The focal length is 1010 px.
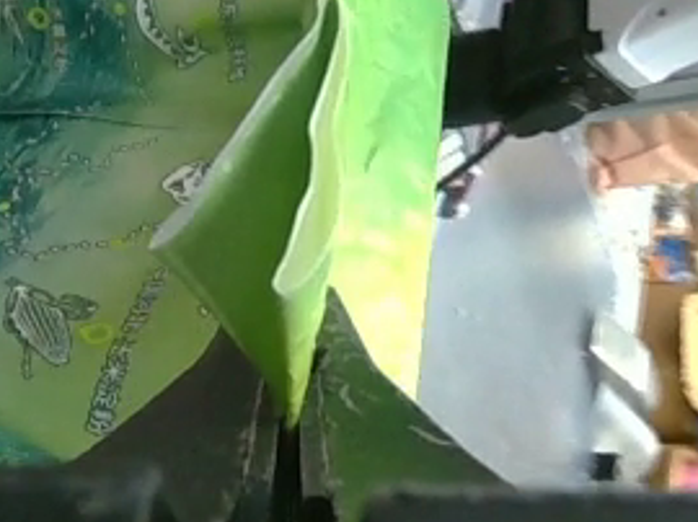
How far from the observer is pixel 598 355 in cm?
99.7

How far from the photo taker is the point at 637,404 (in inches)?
40.63

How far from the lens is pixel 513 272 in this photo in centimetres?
83.1

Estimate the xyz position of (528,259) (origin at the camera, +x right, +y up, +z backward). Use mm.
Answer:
(151, 3, -864)

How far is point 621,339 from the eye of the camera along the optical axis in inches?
41.45

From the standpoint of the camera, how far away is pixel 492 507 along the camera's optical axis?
34 millimetres

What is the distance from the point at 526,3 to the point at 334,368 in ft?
1.818

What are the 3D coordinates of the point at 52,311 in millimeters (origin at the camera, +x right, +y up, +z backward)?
(-54, -9, -184)

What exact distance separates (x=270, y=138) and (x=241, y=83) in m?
0.105

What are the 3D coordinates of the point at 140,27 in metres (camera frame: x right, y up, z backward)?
(-0.045, 0.051, -0.213)

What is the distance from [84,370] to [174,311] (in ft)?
0.061

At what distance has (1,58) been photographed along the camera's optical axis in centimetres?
21.9

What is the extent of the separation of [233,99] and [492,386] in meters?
0.595

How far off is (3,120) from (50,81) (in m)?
0.013

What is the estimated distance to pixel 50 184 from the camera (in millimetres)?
201

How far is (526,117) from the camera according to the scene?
0.626 meters

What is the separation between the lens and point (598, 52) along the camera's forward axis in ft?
1.906
